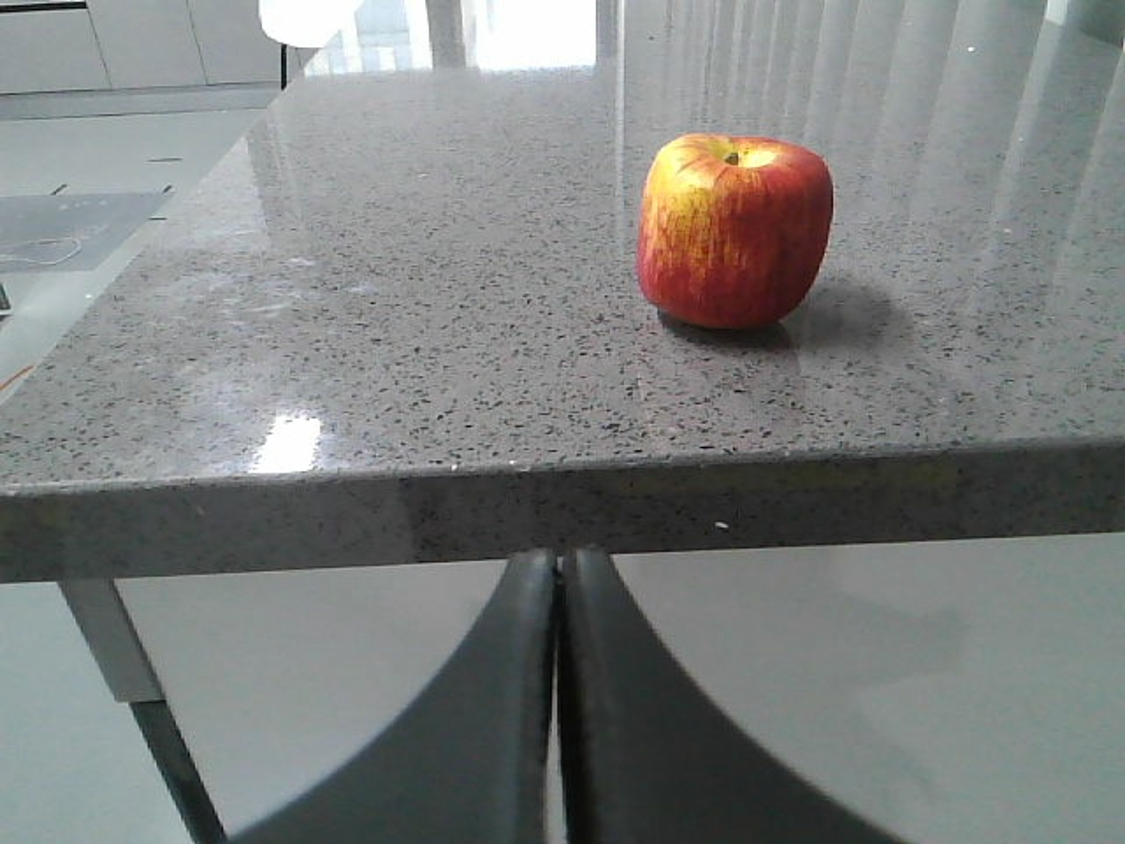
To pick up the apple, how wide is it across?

To grasp the apple, the gripper must open about 6.6 centimeters.

